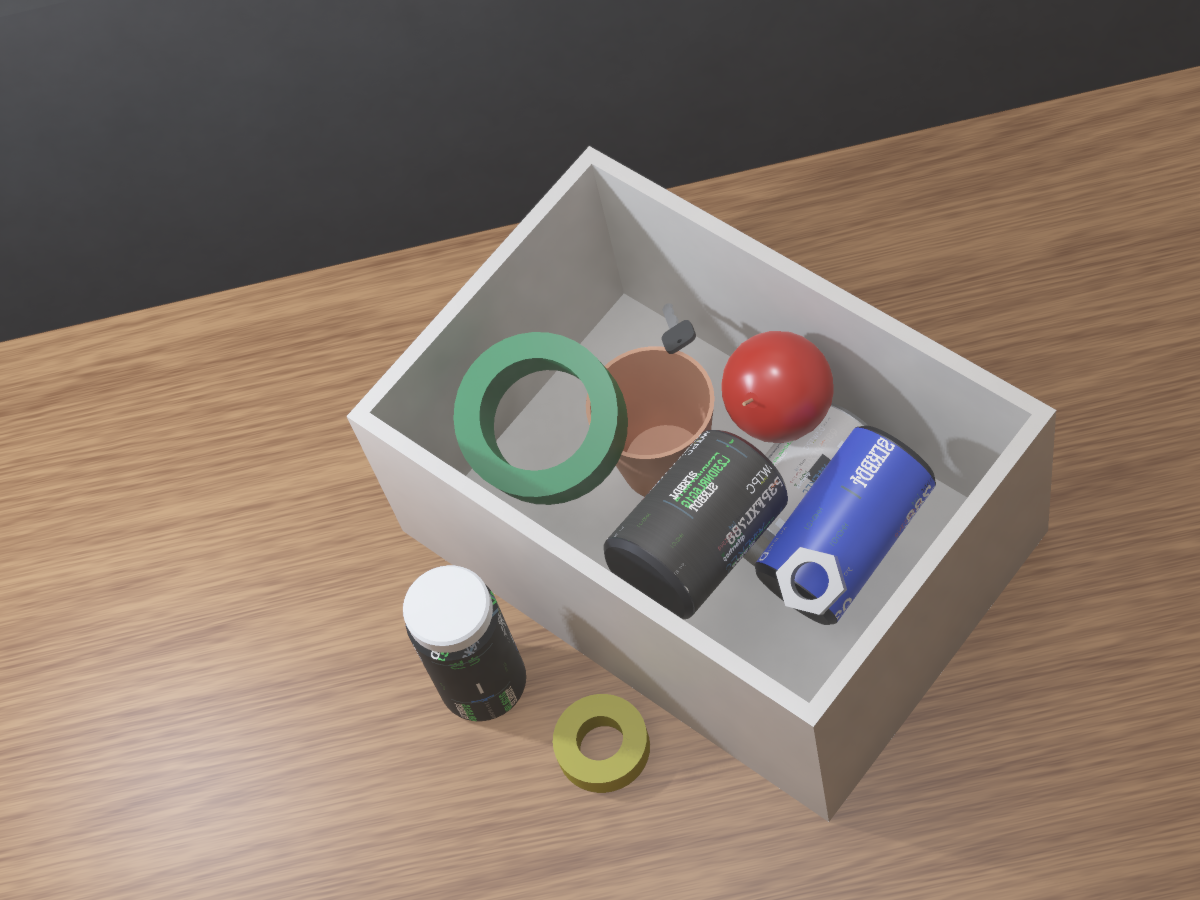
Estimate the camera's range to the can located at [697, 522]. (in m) 1.43 m
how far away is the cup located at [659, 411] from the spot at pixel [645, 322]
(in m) 0.09 m
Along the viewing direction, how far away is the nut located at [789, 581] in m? 1.42 m
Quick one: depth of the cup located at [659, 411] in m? 1.62 m
